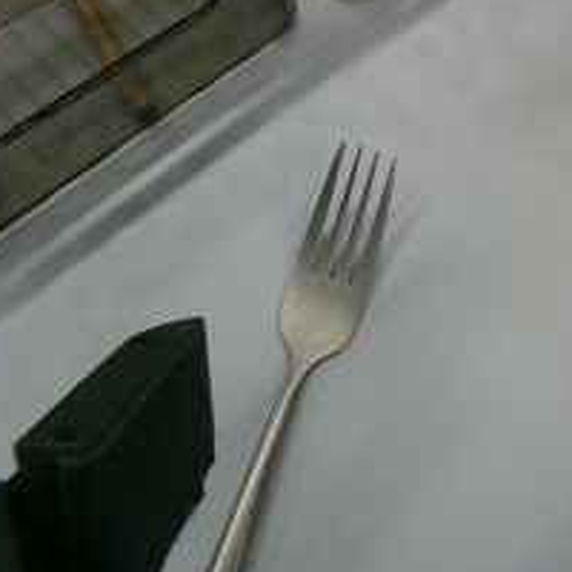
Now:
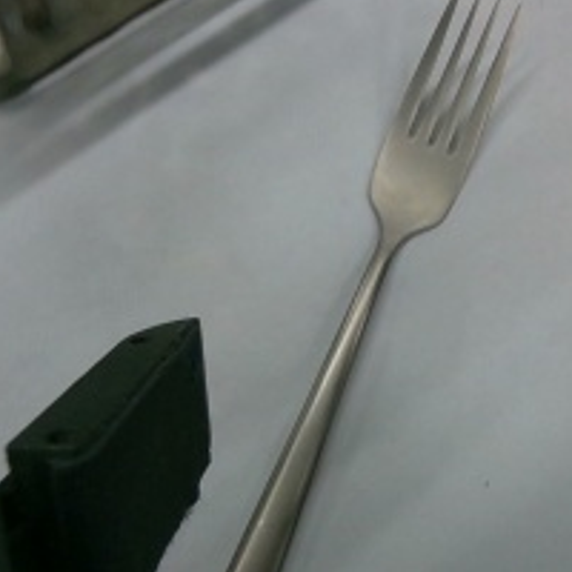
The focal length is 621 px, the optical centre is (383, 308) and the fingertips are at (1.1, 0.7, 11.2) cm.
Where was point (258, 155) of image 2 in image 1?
[177, 299]
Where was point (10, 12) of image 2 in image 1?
out of view
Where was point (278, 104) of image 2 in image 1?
[194, 251]
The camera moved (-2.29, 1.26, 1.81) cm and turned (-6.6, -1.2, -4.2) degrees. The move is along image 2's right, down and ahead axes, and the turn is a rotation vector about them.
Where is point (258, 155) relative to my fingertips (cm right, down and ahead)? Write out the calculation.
In image 1: (177, 299)
Lens distortion: small
Without the rotation = (177, 299) rotated by (6.6, 1.2, 4.2) degrees = (193, 213)
Disparity in x = 193 - 258 = -65 px
Pixels from centre = 193 - 383 = -190 px
Depth = (focal length · move right - pixels from centre · move ahead) / disparity = (621 · (-2.29) - (-190) · 1.81) / (-65) = (-1422.09 - (-343.9)) / (-65) = -1078.19 / (-65) = 16.6 cm
Right of the camera = (x - centre x) · depth / focal length = (258 - 383) · 16.6 / 621 = -3.3 cm
Down from the camera = (y - centre y) · depth / focal length = (155 - 308) · 16.6 / 621 = -4.1 cm
Offset = (right, down, depth) - fingertips = (-3.3, -4.1, 16.6) - (1.1, 0.7, 11.2) = (-4.4, -4.8, 5.4) cm
Between the fingers? no
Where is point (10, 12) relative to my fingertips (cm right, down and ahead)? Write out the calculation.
In image 1: out of view, so can't triangulate
Estimated depth ≈ 14.3 cm
Right of the camera = (x - centre x) · depth / focal length = (10 - 383) · 14.3 / 621 = -8.6 cm
Down from the camera = (y - centre y) · depth / focal length = (12 - 308) · 14.3 / 621 = -6.8 cm
Offset = (right, down, depth) - fingertips = (-8.6, -6.8, 14.3) - (1.1, 0.7, 11.2) = (-9.7, -7.5, 3.1) cm
Between the fingers? no
